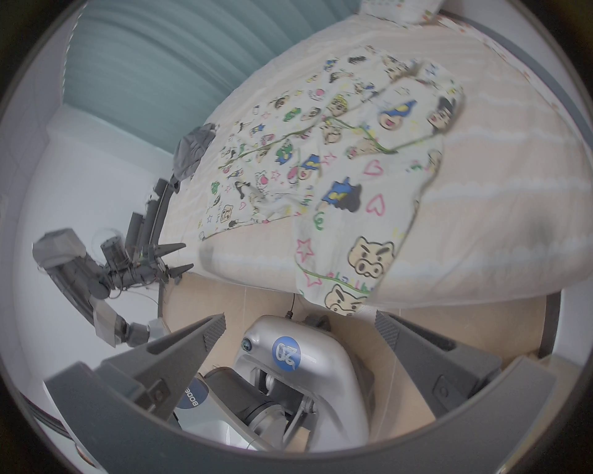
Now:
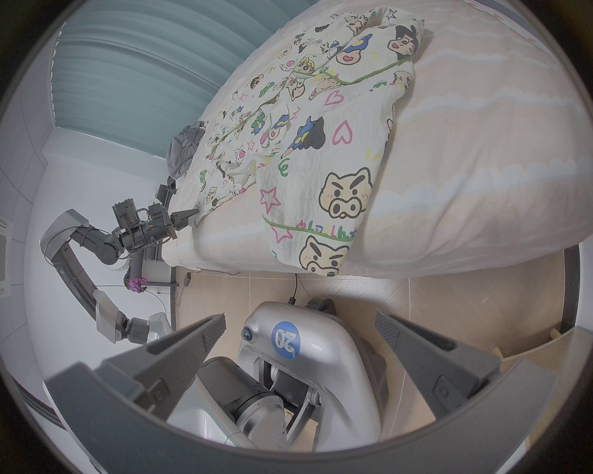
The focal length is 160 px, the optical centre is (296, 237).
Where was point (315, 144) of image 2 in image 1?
[351, 208]
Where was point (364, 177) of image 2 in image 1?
[389, 249]
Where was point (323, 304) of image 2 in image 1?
[320, 320]
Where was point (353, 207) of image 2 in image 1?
[376, 270]
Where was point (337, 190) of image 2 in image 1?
[365, 252]
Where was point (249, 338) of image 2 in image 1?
[249, 349]
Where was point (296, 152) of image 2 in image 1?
[331, 209]
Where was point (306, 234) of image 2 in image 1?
[333, 283]
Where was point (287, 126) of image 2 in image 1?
[319, 171]
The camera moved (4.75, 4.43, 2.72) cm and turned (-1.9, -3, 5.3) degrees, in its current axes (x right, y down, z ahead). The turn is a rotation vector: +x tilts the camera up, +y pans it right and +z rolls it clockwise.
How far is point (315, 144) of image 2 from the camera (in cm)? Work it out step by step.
In image 1: (351, 208)
Lens distortion: too large to triangulate
Depth ~ 13.9 cm
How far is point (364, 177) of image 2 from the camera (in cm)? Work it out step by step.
In image 1: (389, 249)
Lens distortion: too large to triangulate
Depth ~ 11.6 cm
